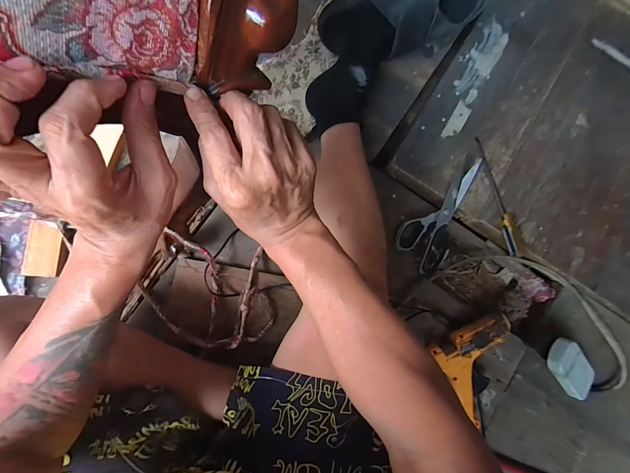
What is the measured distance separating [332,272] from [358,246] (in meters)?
0.120

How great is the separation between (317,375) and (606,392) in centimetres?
55.5

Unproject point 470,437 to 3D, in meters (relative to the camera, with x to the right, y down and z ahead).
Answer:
(0.117, 0.151, 0.222)

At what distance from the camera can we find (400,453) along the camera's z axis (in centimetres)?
23.6

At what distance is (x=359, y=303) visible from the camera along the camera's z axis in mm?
256

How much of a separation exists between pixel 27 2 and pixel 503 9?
0.760 m

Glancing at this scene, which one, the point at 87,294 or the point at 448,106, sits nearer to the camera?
the point at 87,294

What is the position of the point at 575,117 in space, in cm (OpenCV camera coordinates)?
(51.1, -23.3, 58.0)

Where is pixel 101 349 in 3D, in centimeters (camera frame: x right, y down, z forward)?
(-19.2, 10.2, 26.6)

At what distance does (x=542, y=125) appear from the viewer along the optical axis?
570 millimetres

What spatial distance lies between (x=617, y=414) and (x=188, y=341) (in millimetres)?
748

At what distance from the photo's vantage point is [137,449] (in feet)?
1.120

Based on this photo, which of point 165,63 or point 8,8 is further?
point 165,63

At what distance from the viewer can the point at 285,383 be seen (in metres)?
0.320

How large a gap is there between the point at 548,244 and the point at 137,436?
70.4cm

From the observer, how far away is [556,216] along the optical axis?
0.553 meters

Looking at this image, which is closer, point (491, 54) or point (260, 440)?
point (260, 440)

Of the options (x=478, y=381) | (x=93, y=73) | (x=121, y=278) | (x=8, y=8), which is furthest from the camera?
(x=478, y=381)

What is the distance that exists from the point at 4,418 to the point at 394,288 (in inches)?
19.54

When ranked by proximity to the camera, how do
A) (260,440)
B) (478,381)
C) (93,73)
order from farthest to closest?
(478,381) → (260,440) → (93,73)

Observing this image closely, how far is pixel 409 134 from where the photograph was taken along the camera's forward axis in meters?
0.541

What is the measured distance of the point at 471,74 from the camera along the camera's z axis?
56.6 cm

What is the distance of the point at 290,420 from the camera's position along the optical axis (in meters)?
0.305
